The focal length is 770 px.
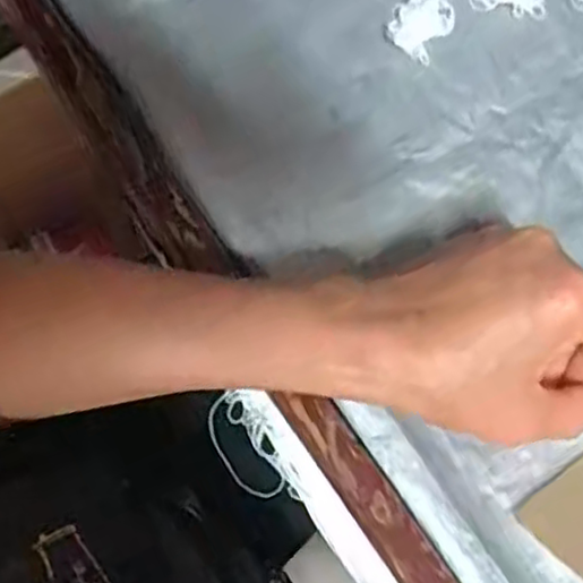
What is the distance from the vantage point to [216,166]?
1.302ft

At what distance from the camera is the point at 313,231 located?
0.390 metres

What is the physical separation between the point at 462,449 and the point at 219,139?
0.196 meters

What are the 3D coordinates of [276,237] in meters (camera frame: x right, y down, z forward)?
(-0.007, -0.026, 0.387)

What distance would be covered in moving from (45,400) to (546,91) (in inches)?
11.46

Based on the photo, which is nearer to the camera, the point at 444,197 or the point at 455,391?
the point at 455,391

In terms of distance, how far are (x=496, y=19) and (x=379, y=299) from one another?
0.199 m

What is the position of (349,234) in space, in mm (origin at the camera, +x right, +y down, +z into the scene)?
(29, -28, 391)

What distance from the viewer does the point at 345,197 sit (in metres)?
0.397

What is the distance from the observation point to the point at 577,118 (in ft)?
1.314

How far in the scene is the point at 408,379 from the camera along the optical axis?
0.298 meters

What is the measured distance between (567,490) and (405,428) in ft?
0.263

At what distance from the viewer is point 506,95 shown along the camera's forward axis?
0.411m

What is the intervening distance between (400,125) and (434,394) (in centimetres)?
16.6

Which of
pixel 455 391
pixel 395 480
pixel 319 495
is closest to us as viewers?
pixel 455 391

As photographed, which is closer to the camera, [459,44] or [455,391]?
[455,391]

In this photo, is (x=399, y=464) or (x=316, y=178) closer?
(x=399, y=464)

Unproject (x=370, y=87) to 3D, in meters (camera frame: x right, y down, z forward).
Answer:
(0.042, -0.106, 0.415)

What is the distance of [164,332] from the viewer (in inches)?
11.77

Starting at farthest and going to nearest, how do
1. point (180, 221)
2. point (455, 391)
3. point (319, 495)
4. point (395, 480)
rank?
point (319, 495) > point (180, 221) > point (395, 480) > point (455, 391)

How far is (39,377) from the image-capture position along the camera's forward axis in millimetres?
300

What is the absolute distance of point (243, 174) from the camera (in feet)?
1.302

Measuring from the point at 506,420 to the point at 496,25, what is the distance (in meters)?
0.220
